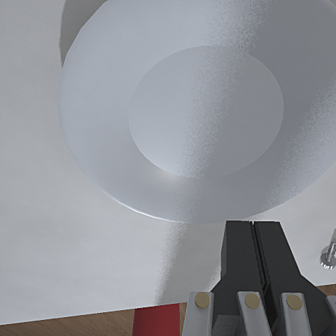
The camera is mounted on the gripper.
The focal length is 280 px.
Please tell me the depth of the spot at pixel <291, 66> as seen from the camera.
A. 0.138 m
B. 0.063 m
C. 0.663 m
D. 0.303 m
A
How far does the bolt @ <329, 257> lie from the point of view of this shot?
A. 0.256 m
B. 0.122 m
A
I'd like the distance from the camera to the plate @ <209, 103>.
A. 0.086 m
B. 0.159 m
B
What's the distance to the spot at pixel <215, 33> from the camera position?
A. 0.068 m
B. 0.035 m
C. 0.131 m
C
How far away from the viewer does the spot at pixel <9, 15> sit?
A. 0.072 m
B. 0.136 m
C. 0.039 m
B
What's the depth to the spot at pixel <22, 81>?
A. 0.158 m
B. 0.278 m
A
